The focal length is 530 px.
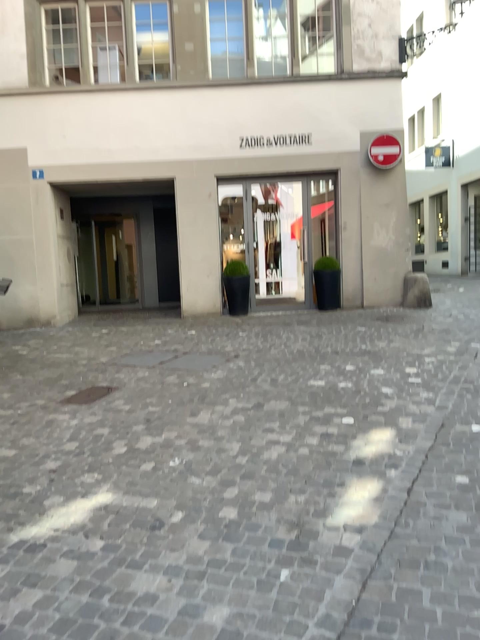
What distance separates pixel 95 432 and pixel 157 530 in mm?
1485

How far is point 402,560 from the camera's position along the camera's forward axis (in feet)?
7.24

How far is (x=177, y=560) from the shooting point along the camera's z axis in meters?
2.31

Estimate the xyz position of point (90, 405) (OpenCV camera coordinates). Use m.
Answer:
(-1.27, 0.73, 4.51)

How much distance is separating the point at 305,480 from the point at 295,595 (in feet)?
3.11

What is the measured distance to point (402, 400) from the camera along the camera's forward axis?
4160 mm

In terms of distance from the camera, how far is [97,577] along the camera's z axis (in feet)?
7.29

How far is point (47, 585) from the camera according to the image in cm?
220

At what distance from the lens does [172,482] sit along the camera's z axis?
3.03m

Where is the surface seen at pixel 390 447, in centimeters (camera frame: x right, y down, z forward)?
(93, 80, 332)

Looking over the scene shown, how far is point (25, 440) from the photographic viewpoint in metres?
3.82

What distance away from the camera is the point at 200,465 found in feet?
10.6

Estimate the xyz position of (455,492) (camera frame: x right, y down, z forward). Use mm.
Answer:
(1083, 882, 2703)

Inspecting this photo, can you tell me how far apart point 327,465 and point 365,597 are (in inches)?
45.2

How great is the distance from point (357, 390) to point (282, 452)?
1385 millimetres

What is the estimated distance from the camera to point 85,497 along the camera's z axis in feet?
9.57

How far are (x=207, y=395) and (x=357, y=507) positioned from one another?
2176 millimetres
